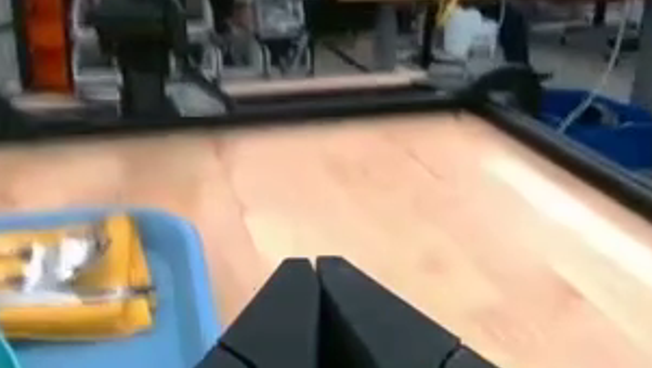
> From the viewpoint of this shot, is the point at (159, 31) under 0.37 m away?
no
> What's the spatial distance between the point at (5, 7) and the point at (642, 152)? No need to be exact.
~2.5 m
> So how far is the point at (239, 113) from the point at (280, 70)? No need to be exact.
~1.7 m
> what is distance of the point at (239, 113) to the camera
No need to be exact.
~0.7 m
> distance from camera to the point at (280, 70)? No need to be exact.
~2.4 m
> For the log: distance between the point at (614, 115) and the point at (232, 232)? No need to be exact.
~2.8 m
